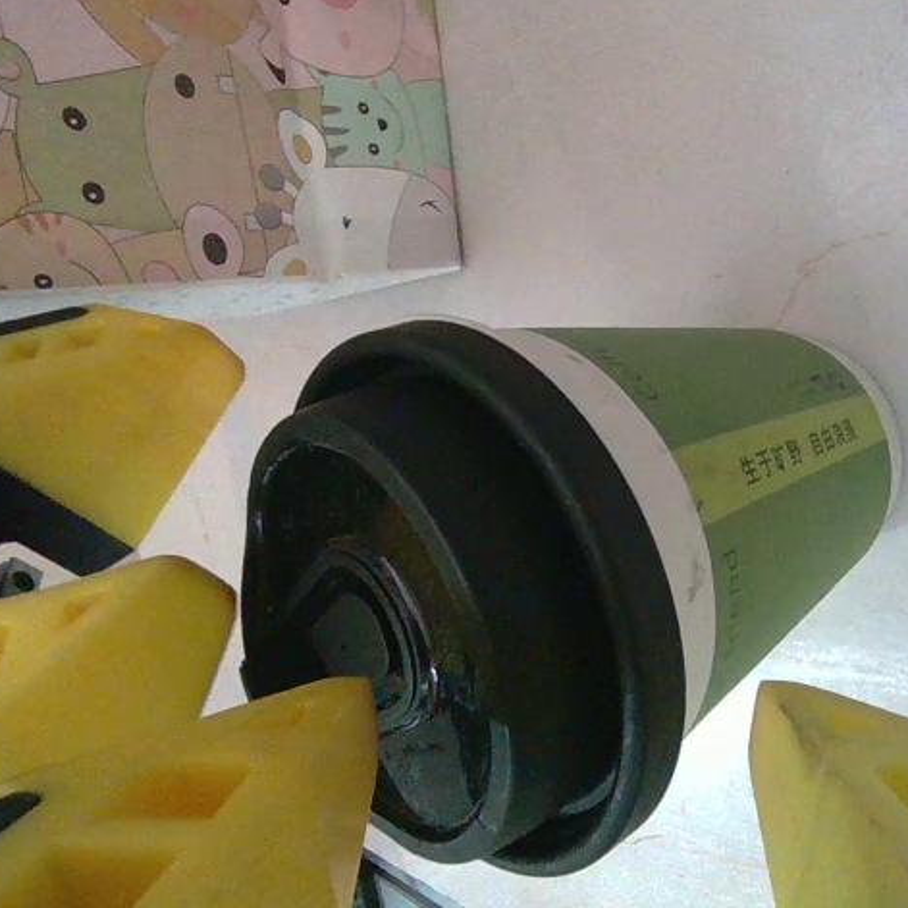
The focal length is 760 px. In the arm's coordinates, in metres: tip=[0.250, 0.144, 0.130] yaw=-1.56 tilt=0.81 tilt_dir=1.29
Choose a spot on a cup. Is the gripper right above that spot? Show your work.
Cup: pixel (770, 494)
Going straight down, the gripper lands at: (564, 716)
Error right in the picture ≈ -0.001 m
Error up in the picture ≈ 0.018 m
Picture right, in the arm's axes = (cos(yaw), sin(yaw)) = (cos(-1.56), sin(-1.56)) = (0.011, -1.000)
Picture up, in the arm's axes = (-sin(yaw), cos(yaw)) = (1.000, 0.011)
Move = error right × picture right + error up × picture up = -0.001 × (0.011, -1.000) + 0.018 × (1.000, 0.011) = (0.018, 0.001) m
Target = tip + move = (0.250, 0.144) + (0.018, 0.001) = (0.268, 0.145) m
Distance to move = √(0.018² + 0.001²) = 0.018 m
Lined up (within 0.02 m)? 0.018 < 0.02, so yes
